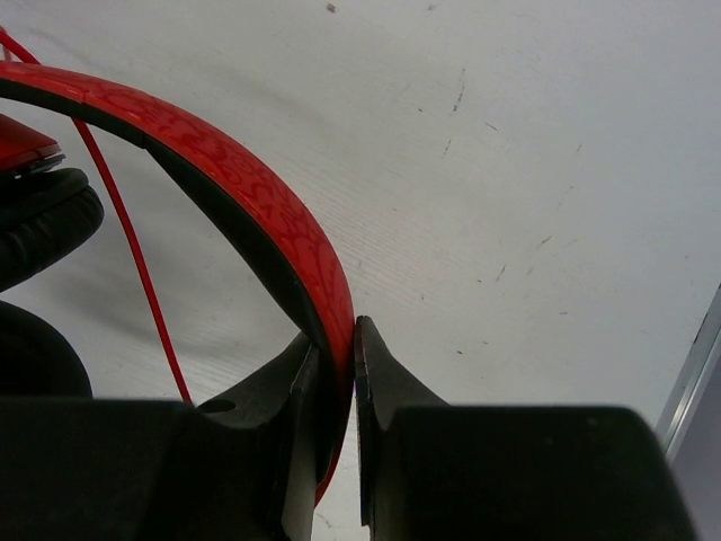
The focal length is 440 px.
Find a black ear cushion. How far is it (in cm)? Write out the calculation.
Location: (43, 237)
Endpoints: (30, 213), (58, 259)
Apparent size = √((58 - 30)² + (259 - 213)²) = 54 px
Real size ≈ 1.5 cm
Distance = focal length · real size / apparent size = 440 · 1.5 / 54 = 12.2 cm
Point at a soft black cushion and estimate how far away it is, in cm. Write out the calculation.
Location: (51, 211)
Endpoints: (15, 181), (57, 259)
Apparent size = √((57 - 15)² + (259 - 181)²) = 89 px
Real size ≈ 2.4 cm
Distance = focal length · real size / apparent size = 440 · 2.4 / 89 = 11.9 cm
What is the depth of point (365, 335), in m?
0.126
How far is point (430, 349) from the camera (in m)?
0.336
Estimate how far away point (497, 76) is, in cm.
33.2
